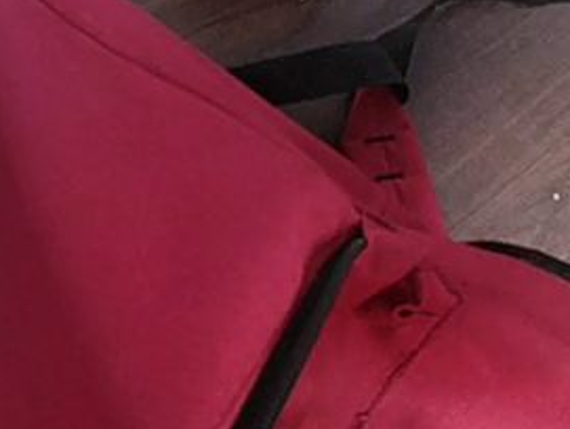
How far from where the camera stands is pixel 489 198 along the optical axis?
38.9 centimetres

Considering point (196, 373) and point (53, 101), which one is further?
point (53, 101)

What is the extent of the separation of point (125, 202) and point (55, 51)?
0.190 feet

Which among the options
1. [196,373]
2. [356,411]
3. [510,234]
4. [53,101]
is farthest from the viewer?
[510,234]

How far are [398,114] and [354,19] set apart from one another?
74 millimetres

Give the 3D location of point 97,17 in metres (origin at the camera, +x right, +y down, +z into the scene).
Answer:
(-0.060, -0.064, 0.219)

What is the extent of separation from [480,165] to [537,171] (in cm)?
3.9

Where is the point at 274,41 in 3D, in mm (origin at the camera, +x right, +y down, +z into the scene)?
(-5, -99, 396)

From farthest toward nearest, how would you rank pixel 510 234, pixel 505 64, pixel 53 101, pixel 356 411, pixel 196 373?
pixel 505 64, pixel 510 234, pixel 356 411, pixel 53 101, pixel 196 373

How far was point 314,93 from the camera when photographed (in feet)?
1.243

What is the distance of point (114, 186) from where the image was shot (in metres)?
0.168

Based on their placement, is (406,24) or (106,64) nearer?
(106,64)

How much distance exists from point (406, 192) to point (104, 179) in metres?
0.218

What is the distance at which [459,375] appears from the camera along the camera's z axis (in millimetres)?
219

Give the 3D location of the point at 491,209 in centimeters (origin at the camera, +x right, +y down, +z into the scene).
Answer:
(11.6, -0.3, 38.7)

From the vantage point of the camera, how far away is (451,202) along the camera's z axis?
38.2cm

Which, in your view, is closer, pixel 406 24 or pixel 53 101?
pixel 53 101

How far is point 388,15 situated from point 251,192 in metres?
0.287

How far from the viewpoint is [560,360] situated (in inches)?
8.47

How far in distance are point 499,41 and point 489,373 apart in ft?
0.930

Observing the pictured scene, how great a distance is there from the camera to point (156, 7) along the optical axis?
1.268ft

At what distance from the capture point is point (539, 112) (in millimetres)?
423

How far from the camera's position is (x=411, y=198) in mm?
358
